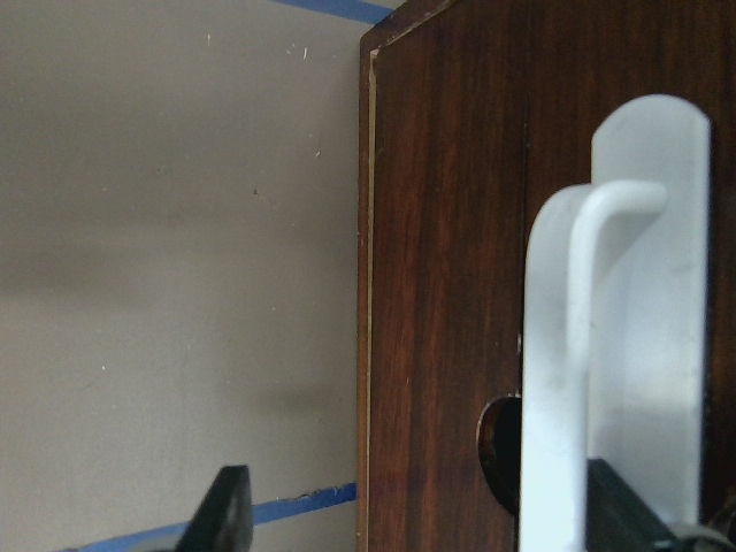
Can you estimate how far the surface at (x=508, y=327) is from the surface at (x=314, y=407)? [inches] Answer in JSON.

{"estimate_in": 5.0}

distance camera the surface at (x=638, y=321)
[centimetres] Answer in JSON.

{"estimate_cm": 12.8}

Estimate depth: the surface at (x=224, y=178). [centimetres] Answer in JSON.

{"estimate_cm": 24.0}

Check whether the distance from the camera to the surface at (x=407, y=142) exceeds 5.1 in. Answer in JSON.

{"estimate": true}

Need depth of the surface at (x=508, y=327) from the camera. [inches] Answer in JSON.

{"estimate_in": 7.1}

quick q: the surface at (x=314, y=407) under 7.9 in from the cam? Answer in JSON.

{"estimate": false}

